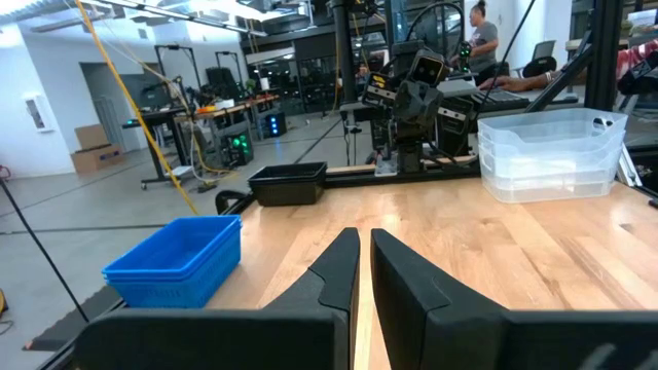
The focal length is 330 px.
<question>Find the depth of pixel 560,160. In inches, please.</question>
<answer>20.8</answer>
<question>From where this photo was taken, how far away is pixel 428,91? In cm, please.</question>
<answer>55.7</answer>
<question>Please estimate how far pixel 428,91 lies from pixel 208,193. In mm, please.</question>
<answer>3382</answer>
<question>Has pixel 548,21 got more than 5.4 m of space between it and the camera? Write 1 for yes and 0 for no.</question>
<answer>0</answer>
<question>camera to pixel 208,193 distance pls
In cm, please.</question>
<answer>358.4</answer>
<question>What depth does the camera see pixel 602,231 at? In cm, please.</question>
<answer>44.4</answer>
